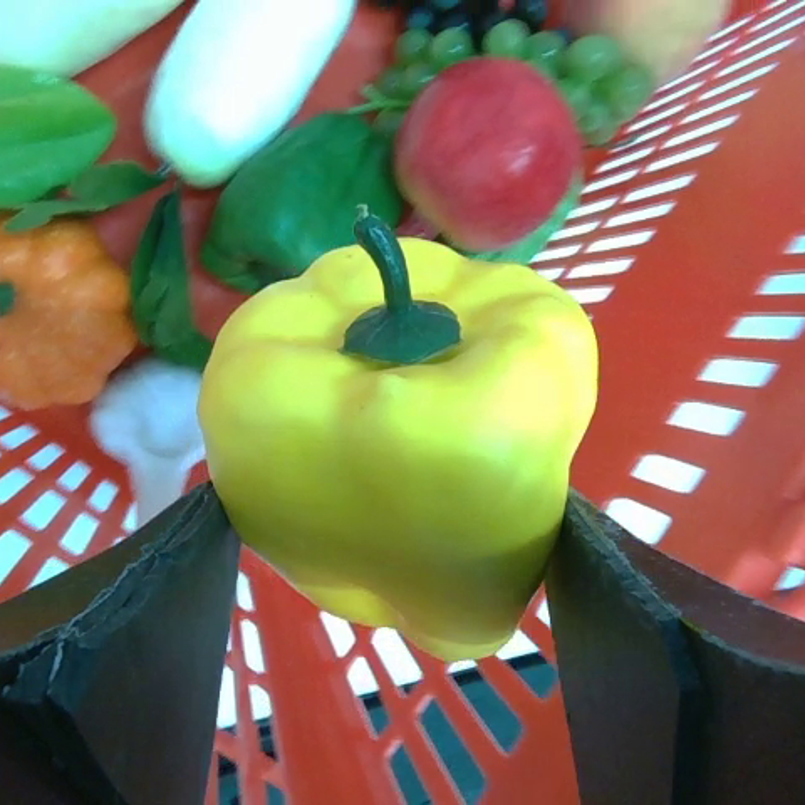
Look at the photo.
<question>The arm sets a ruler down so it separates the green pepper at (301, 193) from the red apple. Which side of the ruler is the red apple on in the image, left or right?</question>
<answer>right</answer>
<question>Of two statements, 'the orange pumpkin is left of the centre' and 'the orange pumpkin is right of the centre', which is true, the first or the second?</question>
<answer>the first</answer>
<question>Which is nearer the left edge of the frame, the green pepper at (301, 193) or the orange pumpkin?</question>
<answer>the orange pumpkin</answer>
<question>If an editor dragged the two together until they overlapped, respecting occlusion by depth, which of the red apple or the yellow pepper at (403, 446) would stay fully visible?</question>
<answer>the yellow pepper</answer>
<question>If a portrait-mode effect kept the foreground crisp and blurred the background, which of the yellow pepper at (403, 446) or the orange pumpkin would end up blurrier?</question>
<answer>the orange pumpkin</answer>
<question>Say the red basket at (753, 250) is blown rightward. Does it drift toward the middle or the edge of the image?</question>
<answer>the edge</answer>
